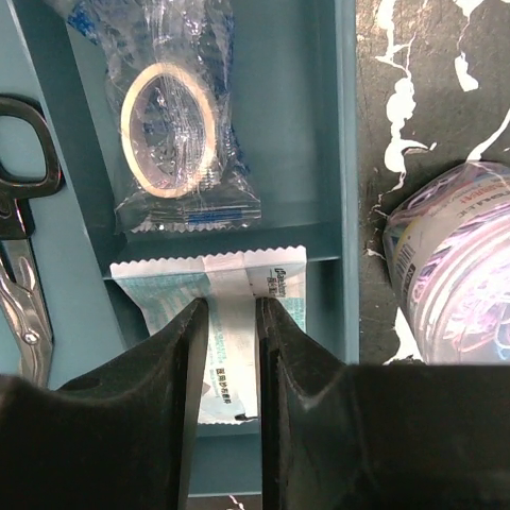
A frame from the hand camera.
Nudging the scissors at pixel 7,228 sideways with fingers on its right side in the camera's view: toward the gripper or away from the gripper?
Away from the gripper.
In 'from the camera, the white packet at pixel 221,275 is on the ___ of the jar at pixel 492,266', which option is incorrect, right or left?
Right.
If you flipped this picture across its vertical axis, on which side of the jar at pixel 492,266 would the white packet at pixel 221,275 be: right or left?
Right.
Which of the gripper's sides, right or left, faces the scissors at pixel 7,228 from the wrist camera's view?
Left.
